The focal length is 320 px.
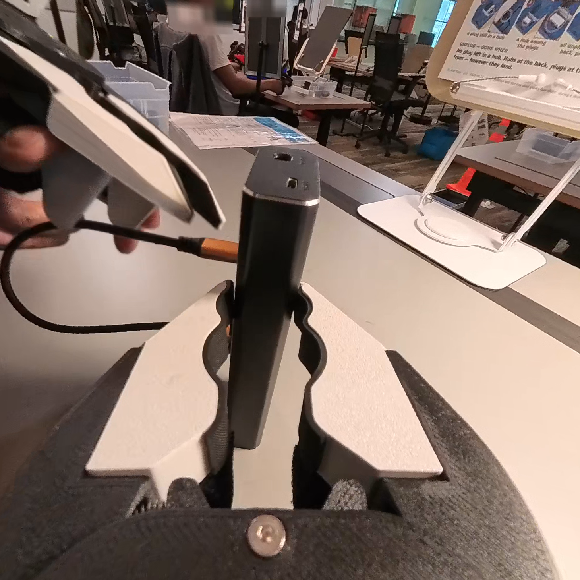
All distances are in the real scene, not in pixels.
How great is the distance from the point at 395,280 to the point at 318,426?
32.8 cm

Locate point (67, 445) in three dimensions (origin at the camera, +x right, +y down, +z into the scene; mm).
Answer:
(-47, 33, 61)

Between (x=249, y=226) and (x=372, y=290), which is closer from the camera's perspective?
(x=249, y=226)

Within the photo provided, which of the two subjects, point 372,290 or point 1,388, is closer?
point 1,388

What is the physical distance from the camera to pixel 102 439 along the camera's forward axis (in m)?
0.06

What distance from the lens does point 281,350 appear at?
14.3 centimetres

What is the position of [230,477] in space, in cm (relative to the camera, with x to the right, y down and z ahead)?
(-3.6, 11.4, 18.1)

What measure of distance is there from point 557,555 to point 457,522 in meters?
0.20

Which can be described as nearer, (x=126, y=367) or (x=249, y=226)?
(x=126, y=367)

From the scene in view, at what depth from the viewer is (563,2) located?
39.0 cm

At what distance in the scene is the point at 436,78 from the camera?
0.50 meters

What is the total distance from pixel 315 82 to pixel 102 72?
7.080 ft

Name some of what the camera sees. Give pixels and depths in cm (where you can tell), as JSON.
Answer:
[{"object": "white table", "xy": [463, 388], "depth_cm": 26.7}, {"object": "clear bin", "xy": [137, 95]}, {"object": "black cable", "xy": [6, 275]}, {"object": "white document stand", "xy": [463, 239], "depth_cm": 46.5}, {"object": "paper sheet", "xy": [240, 132], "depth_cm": 75.4}, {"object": "dark grey USB hub", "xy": [273, 285], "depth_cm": 11.8}]

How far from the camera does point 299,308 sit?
0.13 metres

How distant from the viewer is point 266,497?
17.7cm

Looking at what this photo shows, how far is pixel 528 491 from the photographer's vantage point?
20.7cm

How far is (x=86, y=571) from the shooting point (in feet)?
0.13
